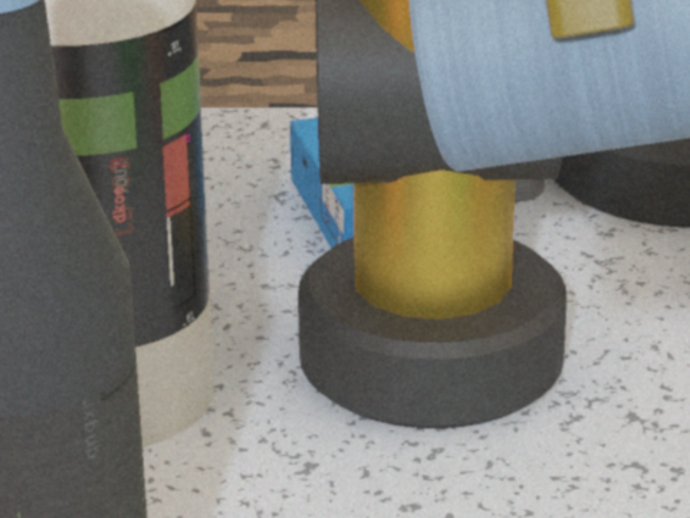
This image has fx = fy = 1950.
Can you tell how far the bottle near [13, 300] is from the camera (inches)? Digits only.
18.5

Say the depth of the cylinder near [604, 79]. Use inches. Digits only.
11.3

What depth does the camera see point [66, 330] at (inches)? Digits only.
18.7

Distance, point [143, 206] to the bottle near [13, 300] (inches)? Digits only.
6.7

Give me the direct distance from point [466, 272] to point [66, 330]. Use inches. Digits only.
9.0

